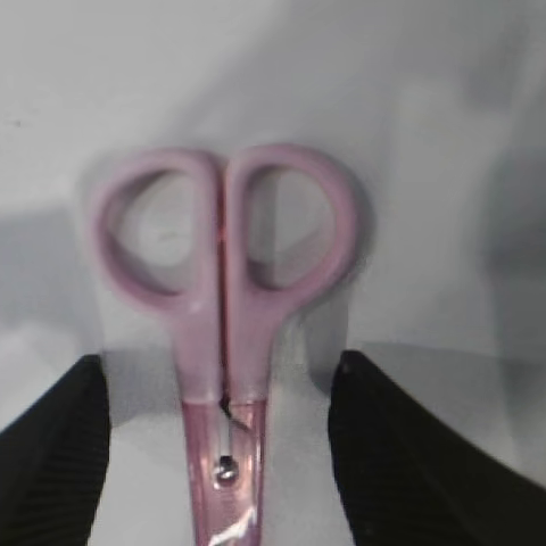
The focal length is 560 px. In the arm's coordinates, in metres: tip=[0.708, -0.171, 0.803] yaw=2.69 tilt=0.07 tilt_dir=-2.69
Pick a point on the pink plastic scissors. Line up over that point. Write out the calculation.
Pink plastic scissors: at (224, 284)
Going straight down, the gripper lands at: (217, 368)
Offset right in the picture ≈ 0.002 m
Offset up in the picture ≈ 0.020 m
Picture right, in the arm's axes = (cos(yaw), sin(yaw)) = (cos(2.69), sin(2.69)) = (-0.900, 0.436)
Picture up, in the arm's axes = (-sin(yaw), cos(yaw)) = (-0.436, -0.900)
Move = offset right · picture right + offset up · picture up = 0.002 · (-0.900, 0.436) + 0.020 · (-0.436, -0.900) = (-0.011, -0.017) m
New position = tip + move = (0.708, -0.171) + (-0.011, -0.017) = (0.697, -0.188) m
Length of the move = √((-0.011)² + (-0.017)²) = 0.02025 m
Lined up already (within 0.02 m)? 0.02025 ≥ 0.02, so no
